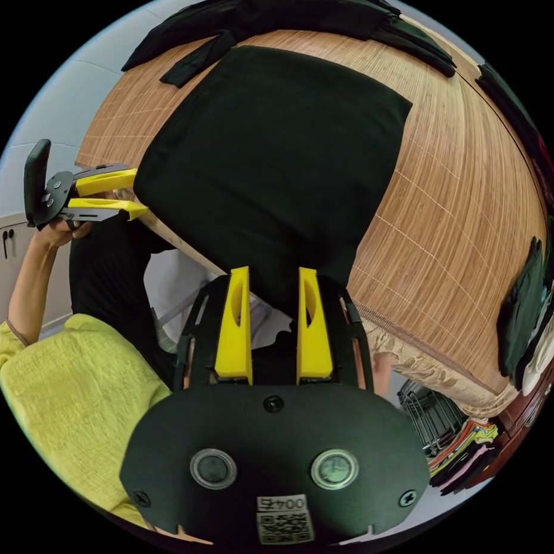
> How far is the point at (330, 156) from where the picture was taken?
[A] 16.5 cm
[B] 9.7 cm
[A] 16.5 cm
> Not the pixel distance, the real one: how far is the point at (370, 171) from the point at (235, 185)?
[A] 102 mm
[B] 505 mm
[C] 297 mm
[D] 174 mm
[D] 174 mm
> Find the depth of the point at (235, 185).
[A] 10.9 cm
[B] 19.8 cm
[B] 19.8 cm
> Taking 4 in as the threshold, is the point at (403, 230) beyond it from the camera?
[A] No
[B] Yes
[B] Yes
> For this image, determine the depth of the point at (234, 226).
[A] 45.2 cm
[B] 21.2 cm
[B] 21.2 cm
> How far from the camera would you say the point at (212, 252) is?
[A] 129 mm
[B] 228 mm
[B] 228 mm
